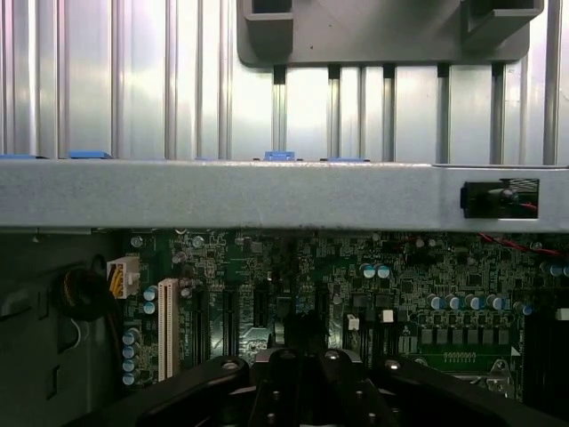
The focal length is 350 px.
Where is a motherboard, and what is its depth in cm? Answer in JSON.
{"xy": [441, 300], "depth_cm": 23.0}
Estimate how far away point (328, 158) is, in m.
0.254
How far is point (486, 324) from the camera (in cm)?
23.5
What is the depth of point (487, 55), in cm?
24.8
